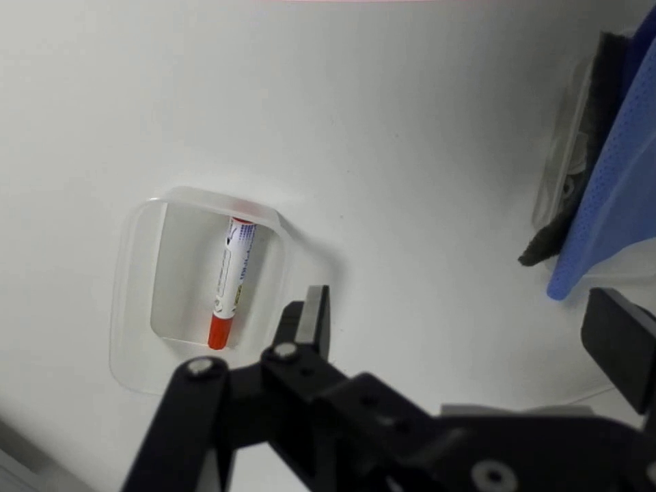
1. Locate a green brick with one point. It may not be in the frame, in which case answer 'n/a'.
n/a
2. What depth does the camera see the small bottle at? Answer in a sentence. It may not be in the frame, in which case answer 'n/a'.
n/a
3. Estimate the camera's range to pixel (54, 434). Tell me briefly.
Roughly 0.483 m from the viewpoint.
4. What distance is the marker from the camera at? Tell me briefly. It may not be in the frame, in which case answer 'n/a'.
0.402 m, roughly.
